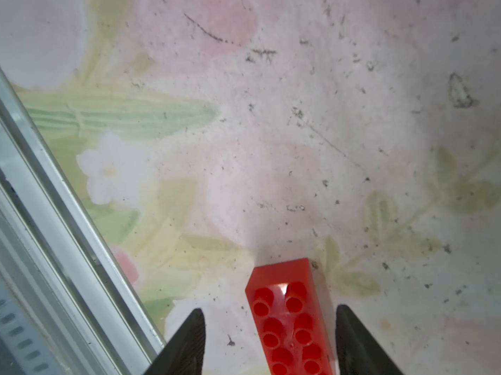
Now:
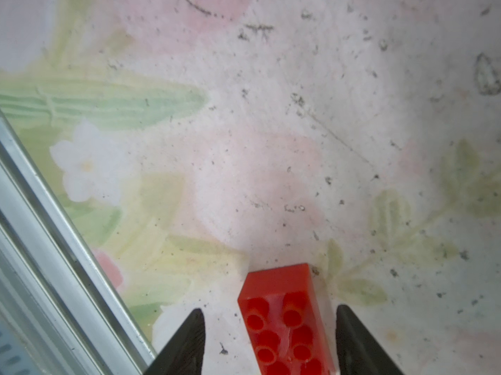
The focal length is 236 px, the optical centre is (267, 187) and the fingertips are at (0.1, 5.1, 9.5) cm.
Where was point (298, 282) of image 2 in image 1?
[299, 275]
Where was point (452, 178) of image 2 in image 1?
[433, 179]
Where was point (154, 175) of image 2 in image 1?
[169, 180]
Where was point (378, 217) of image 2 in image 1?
[369, 215]
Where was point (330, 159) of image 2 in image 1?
[326, 164]
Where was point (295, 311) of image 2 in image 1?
[297, 298]
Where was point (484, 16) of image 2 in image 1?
[454, 43]
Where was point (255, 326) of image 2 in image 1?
[261, 313]
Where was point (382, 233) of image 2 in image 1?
[374, 229]
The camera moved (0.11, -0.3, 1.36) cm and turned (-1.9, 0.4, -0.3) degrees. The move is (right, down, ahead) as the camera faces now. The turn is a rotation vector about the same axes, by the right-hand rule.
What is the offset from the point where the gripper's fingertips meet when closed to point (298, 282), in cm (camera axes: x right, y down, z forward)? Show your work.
In image 1: (299, 275)
Lens distortion: small
Corrected for the turn = (299, 275) rotated by (1.9, -0.4, 0.3) degrees = (297, 266)
Disparity in y = 266 − 282 = -16 px
Pixels from centre = 266 − 187 = 79 px
Depth = (focal length × move down − pixels from centre × move ahead) ÷ disparity = (236 × (-0.3) − 79 × 1.36) ÷ (-16) = (-70.8 − 107.44) ÷ (-16) = -178.24 ÷ (-16) = 11.1 cm
Right of the camera ≈ 1.4 cm
Down from the camera ≈ 4.2 cm
From the fingertips = (right, down, depth) − fingertips = (1.4, 4.2, 11.1) − (0.1, 5.1, 9.5) = (1.3, -0.9, 1.6) cm
Between the fingers? no
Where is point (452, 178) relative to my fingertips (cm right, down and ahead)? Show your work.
In image 1: (433, 179)
Lens distortion: small
Corrected for the turn = (433, 179) rotated by (1.9, -0.4, 0.3) degrees = (431, 172)
Disparity in x = 431 − 452 = -21 px
Pixels from centre = 431 − 267 = 164 px
Depth = (focal length × move right − pixels from centre × move ahead) ÷ disparity = (236 × 0.11 − 164 × 1.36) ÷ (-21) = (25.96 − 223.04) ÷ (-21) = -197.08 ÷ (-21) = 9.4 cm
Right of the camera = (x − centre x) × depth ÷ focal length = (452 − 267) × 9.4 ÷ 236 = 7.4 cm
Down from the camera = (y − centre y) × depth ÷ focal length = (178 − 187) × 9.4 ÷ 236 = -0.4 cm
From the fingertips = (right, down, depth) − fingertips = (7.4, -0.4, 9.4) − (0.1, 5.1, 9.5) = (7.3, -5.5, -0.1) cm
Between the fingers? no
